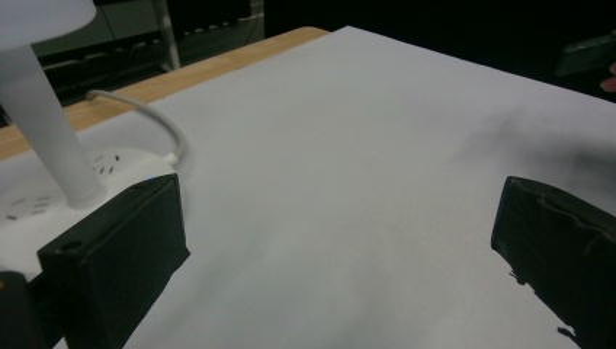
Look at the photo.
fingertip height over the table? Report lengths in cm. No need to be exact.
Approximately 11 centimeters
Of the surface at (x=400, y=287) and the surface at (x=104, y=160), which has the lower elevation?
The surface at (x=400, y=287)
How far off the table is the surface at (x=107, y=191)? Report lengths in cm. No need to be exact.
Approximately 3 centimeters
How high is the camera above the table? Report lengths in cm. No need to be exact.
Approximately 19 centimeters
